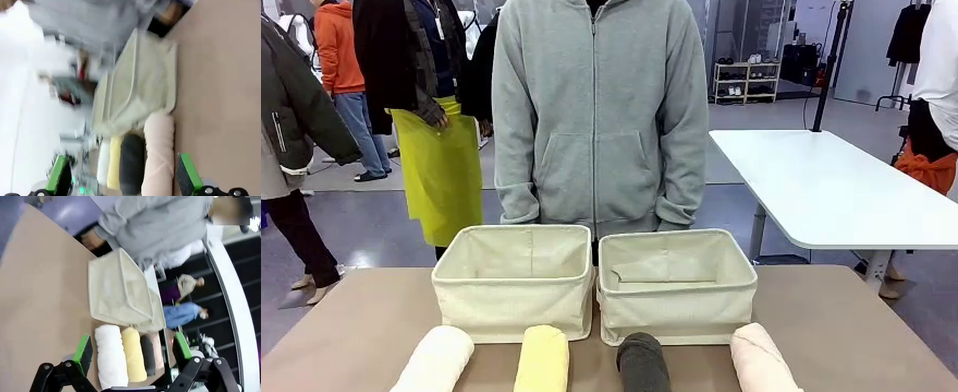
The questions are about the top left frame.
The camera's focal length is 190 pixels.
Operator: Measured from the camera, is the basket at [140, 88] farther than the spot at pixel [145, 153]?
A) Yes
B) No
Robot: B)
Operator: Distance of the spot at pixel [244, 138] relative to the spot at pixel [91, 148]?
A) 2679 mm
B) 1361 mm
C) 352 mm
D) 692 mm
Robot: A)
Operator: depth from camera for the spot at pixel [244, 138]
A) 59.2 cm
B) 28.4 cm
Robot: B)
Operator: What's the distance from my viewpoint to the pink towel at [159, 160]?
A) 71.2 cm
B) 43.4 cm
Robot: B)
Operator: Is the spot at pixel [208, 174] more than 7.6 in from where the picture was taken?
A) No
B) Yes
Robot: B)
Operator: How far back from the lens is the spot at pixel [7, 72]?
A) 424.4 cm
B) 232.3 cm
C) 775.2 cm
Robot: A)
